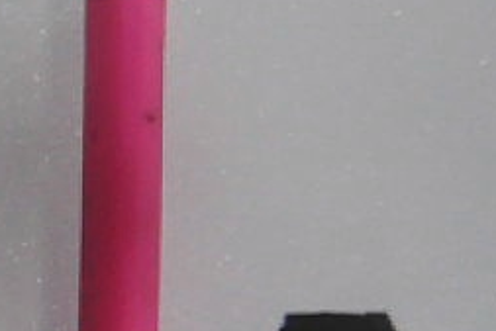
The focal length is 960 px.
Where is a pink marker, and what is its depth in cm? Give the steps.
Position in the image: (124, 24)
Edges: (83, 219), (160, 221)
Size in the image = sqrt((160 - 83)**2 + (221 - 219)**2) = 77 px
True size ~ 1.4 cm
Distance from the camera = focal length * true size / size in the image = 960 * 1.4 / 77 = 17.5 cm
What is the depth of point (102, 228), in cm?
17.7
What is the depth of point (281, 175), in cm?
19.6
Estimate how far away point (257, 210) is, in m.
0.195
